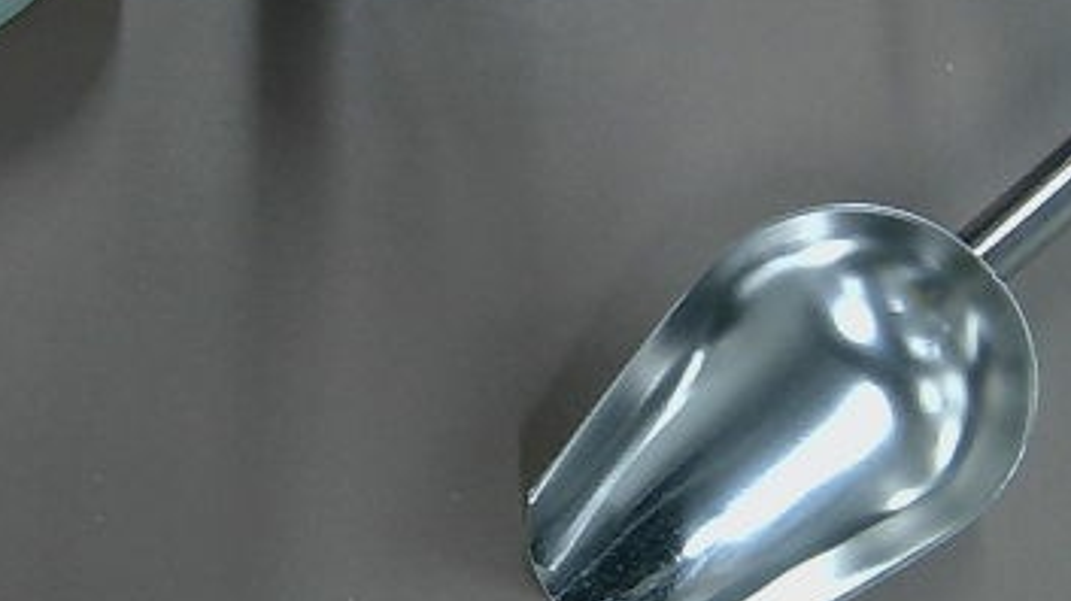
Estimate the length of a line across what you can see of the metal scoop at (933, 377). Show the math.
Physical size: about 8.9 cm
Opposite edges: (833, 206), (998, 489)
Size in the image = sqrt((998 - 833)^2 + (489 - 206)^2) = 328 px
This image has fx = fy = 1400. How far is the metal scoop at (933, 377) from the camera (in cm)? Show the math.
Depth = focal length * physical size / size in the image = 1400 * 8.9 / 328 = 38.0 cm
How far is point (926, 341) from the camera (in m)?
0.393
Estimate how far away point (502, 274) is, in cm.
42.9
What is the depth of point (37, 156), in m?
0.436
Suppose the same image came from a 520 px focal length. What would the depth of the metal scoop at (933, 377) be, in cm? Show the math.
Depth = focal length * physical size / size in the image = 520 * 8.9 / 328 = 14.1 cm
